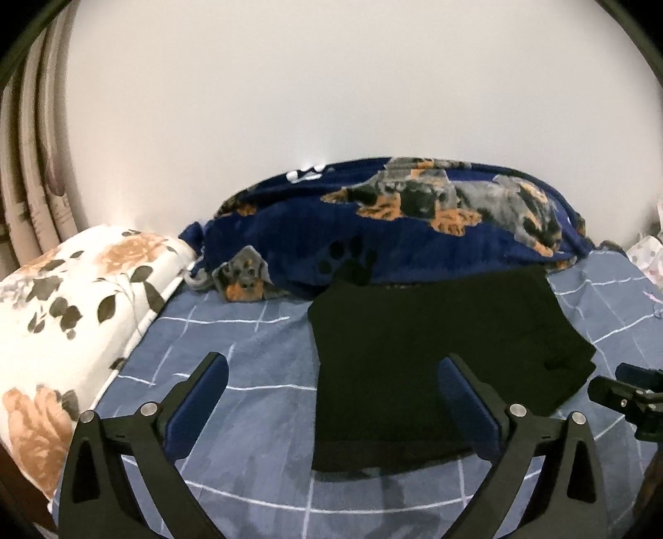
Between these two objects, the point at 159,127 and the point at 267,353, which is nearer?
the point at 267,353

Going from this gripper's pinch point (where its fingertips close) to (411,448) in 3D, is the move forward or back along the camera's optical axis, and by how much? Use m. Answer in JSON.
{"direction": "forward", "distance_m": 0.034}

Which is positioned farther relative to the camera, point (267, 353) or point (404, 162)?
point (404, 162)

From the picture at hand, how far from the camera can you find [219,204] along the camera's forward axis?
19.63 inches

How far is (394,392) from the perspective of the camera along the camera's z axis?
0.204m

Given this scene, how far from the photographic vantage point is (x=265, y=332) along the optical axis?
0.311 m

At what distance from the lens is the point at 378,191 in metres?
0.366

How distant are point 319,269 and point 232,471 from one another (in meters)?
0.265

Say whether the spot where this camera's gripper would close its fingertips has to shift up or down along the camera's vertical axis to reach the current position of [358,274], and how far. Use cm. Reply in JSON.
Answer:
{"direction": "up", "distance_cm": 4.3}

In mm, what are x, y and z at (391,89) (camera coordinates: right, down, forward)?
(109, -352, 367)

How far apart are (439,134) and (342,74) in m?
0.215

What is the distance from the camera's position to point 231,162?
45.3cm

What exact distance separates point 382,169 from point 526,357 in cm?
36.7

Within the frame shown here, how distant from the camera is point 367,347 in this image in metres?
0.258

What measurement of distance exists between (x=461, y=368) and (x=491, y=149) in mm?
515

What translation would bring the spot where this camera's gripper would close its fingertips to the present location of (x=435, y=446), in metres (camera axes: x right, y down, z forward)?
(0.084, 0.100, 0.032)

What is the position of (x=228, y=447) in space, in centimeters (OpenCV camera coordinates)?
(-9.8, 15.7, 18.7)

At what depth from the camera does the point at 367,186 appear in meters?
0.380

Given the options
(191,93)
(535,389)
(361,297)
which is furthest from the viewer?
(191,93)

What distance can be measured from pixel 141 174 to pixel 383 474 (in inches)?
28.45

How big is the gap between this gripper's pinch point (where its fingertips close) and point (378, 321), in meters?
0.166

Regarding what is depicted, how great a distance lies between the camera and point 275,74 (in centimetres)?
36.0

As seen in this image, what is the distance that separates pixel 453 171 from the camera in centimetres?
39.8

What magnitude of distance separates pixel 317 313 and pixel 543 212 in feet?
1.339

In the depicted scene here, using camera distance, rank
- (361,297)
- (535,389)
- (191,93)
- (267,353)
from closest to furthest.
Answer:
(535,389) < (267,353) < (361,297) < (191,93)

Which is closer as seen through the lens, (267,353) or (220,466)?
(220,466)

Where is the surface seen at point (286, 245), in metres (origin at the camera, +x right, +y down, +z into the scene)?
(-0.065, -0.049, 0.351)
